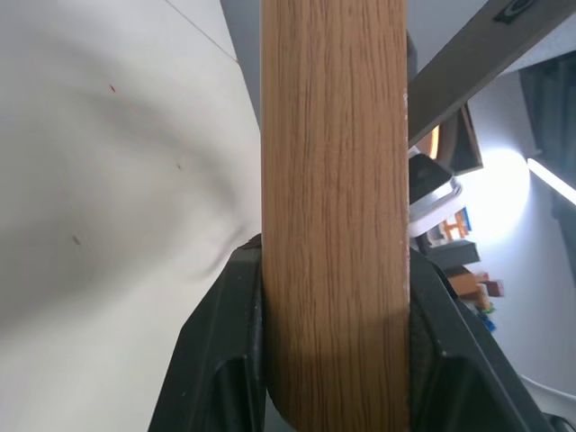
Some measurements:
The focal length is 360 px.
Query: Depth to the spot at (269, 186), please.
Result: 7.2 cm
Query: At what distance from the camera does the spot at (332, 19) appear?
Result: 6.8 cm
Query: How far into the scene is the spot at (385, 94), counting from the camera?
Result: 6.8 cm
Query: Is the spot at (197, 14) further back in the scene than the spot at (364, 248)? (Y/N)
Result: Y
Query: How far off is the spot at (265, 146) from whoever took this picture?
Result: 7.4 cm
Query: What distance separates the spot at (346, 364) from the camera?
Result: 6.7 cm
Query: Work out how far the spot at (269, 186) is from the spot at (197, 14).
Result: 49.1 cm
